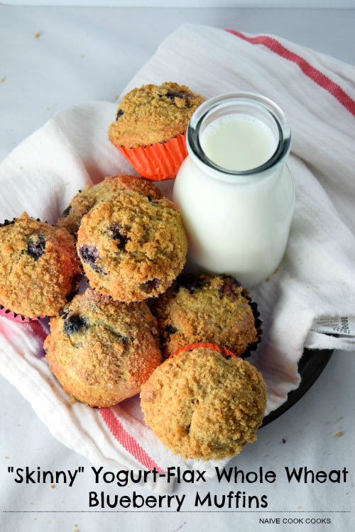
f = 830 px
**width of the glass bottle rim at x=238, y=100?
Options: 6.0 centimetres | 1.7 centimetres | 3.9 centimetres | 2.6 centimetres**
6.0 centimetres

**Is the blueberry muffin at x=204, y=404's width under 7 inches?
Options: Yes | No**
Yes

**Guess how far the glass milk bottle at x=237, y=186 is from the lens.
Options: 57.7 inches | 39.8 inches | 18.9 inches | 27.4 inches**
18.9 inches

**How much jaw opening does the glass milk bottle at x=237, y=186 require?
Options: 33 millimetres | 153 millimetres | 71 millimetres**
71 millimetres

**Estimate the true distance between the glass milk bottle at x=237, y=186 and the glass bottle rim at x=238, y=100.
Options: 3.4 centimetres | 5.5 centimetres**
5.5 centimetres

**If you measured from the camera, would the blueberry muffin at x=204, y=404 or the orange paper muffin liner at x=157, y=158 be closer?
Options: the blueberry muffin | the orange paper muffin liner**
the blueberry muffin

